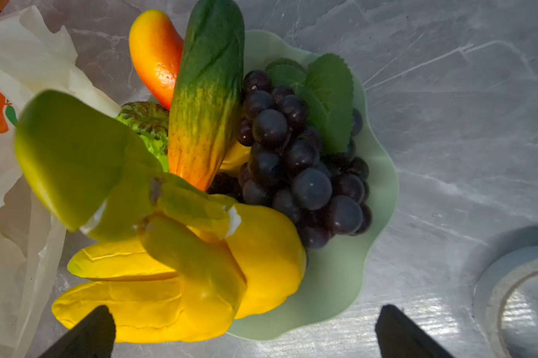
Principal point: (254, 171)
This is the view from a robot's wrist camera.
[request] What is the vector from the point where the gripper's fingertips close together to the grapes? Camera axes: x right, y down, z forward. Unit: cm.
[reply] (2.6, -5.4, 4.0)
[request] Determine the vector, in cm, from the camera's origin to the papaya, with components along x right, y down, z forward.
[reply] (-2.6, -3.7, 16.3)
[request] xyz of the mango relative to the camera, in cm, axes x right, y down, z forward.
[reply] (-6.8, -7.9, 19.0)
